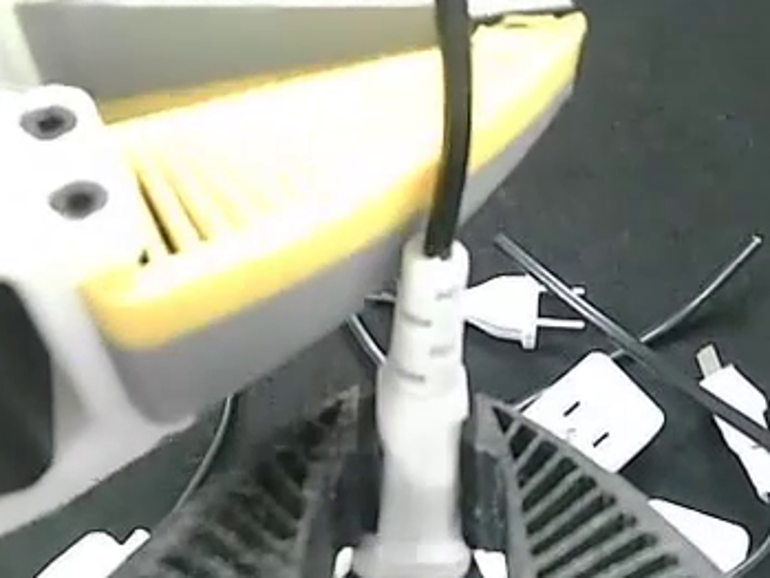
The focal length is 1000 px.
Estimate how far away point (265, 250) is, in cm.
9.4
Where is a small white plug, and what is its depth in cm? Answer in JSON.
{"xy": [504, 305], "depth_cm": 31.8}
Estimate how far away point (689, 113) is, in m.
0.362
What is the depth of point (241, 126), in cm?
10.3
